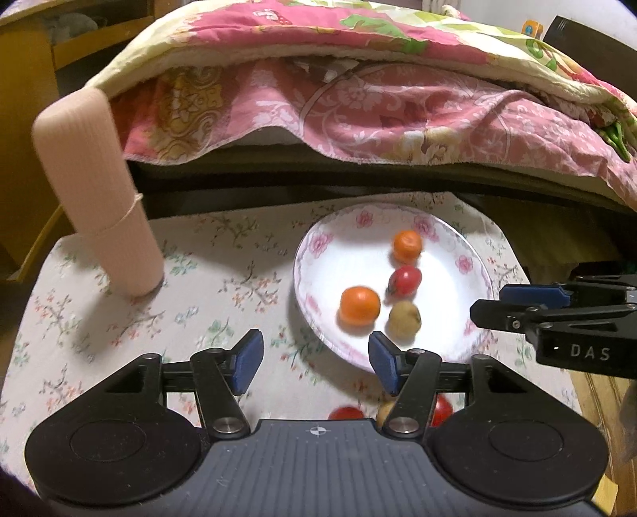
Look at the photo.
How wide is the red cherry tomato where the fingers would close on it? 2.5 cm.
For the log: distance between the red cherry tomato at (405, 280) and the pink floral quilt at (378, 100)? 16.2 cm.
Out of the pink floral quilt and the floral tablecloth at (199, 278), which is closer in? The pink floral quilt.
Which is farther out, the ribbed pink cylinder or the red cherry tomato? The red cherry tomato.
